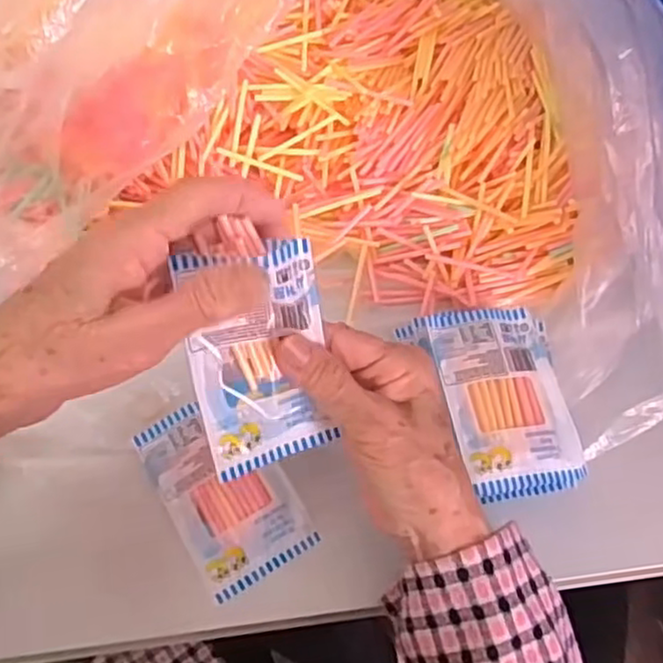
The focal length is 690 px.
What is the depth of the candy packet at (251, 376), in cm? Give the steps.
Endpoints: (191, 252), (230, 480)
True span ≈ 10.4 cm
Apparent span = √((230 − 191)² + (480 − 252)²) = 231 px
Depth = focal length × true span / apparent span = 690 × 10.4 / 231 = 31.1 cm
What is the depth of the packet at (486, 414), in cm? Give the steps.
Endpoints: (460, 311), (521, 498)
True span ≈ 11.3 cm
Apparent span = √((521 − 460)² + (498 − 311)²) = 197 px
Depth = focal length × true span / apparent span = 690 × 11.3 / 197 = 39.6 cm
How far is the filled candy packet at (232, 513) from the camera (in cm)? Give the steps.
Endpoints: (179, 408), (269, 575)
True span ≈ 10.7 cm
Apparent span = √((269 − 179)² + (575 − 408)²) = 190 px
Depth = focal length × true span / apparent span = 690 × 10.7 / 190 = 38.9 cm
